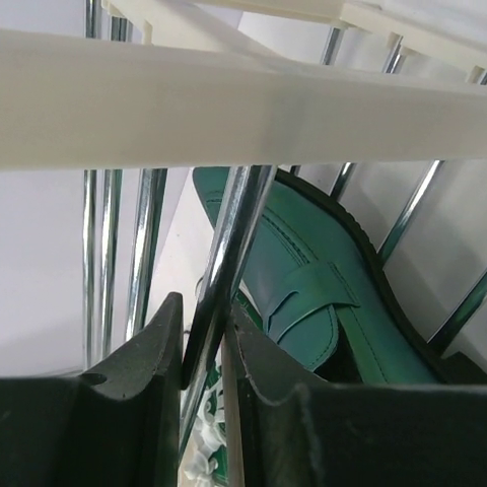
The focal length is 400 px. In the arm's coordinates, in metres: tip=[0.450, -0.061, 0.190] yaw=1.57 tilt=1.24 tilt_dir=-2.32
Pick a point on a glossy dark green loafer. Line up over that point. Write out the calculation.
Glossy dark green loafer: at (330, 309)
Spot straight below the gripper: (476, 262)
Offset right in the image ≈ -0.028 m
Offset up in the image ≈ -0.025 m
Image right, in the arm's axes = (cos(yaw), sin(yaw)) = (cos(1.57), sin(1.57)) = (0.001, 1.000)
Image up, in the arm's axes = (-sin(yaw), cos(yaw)) = (-1.000, 0.001)
Move = offset right × image right + offset up × image up = -0.028 × (0.001, 1.000) + (-0.025) × (-1.000, 0.001) = (0.025, -0.028) m
Goal = tip + move = (0.450, -0.061) + (0.025, -0.028) = (0.475, -0.089) m
Length of the move = √(0.025² + (-0.028)²) = 0.038 m
Lined up before moving (within 0.02 m)? 0.038 ≥ 0.02, so no
